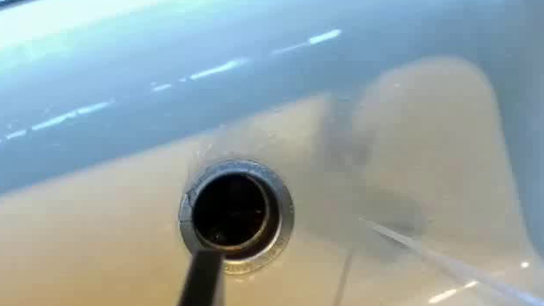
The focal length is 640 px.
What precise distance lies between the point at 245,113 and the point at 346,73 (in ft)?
0.349

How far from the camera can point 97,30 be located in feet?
1.495

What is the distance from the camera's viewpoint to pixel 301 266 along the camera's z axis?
24.84 inches

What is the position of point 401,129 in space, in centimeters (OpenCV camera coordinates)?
(12.9, -2.2, 64.3)

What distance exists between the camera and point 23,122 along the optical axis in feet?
1.809

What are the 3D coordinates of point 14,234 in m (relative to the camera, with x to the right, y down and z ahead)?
(-0.228, 0.072, 0.559)

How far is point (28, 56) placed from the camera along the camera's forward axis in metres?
0.471

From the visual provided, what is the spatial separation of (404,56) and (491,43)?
0.088 meters

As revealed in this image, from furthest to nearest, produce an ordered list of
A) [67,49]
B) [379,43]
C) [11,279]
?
[379,43]
[11,279]
[67,49]

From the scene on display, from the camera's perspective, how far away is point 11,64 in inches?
18.98

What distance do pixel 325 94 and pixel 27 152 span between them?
0.914ft

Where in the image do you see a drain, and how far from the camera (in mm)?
[237,216], 616 mm

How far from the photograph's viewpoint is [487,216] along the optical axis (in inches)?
26.32

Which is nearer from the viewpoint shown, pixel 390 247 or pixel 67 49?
pixel 67 49

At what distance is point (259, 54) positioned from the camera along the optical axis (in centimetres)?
60.1

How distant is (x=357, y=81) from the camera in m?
0.629

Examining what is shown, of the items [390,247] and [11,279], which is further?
[390,247]

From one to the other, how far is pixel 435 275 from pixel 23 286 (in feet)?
1.336
